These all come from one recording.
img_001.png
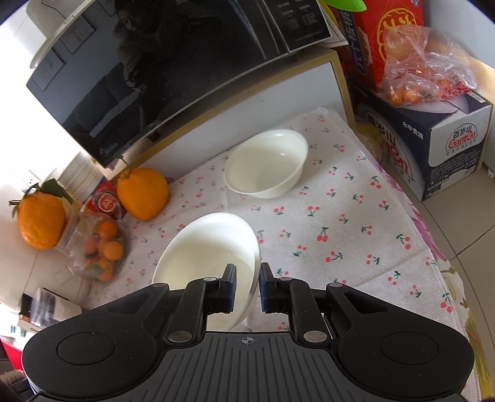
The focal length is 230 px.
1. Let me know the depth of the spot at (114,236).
14.2 inches
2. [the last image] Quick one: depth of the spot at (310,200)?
10.4 inches
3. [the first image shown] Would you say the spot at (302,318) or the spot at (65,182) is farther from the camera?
the spot at (65,182)
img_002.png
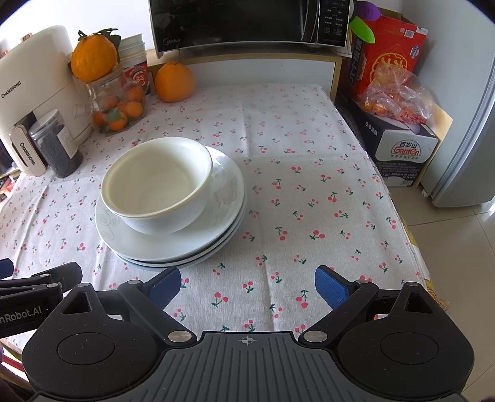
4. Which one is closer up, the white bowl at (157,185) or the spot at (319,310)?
the spot at (319,310)
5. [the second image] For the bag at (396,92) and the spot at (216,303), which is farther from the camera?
the bag at (396,92)
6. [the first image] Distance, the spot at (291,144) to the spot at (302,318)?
10.0 inches
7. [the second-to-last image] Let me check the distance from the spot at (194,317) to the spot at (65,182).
16.4 inches
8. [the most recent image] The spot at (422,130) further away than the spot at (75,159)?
yes
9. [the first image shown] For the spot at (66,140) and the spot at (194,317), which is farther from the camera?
the spot at (66,140)
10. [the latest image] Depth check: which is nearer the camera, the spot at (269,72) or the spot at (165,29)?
the spot at (165,29)
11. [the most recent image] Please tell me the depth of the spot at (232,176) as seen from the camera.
9.8 inches
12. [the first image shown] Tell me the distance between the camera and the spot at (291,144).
11.2 inches
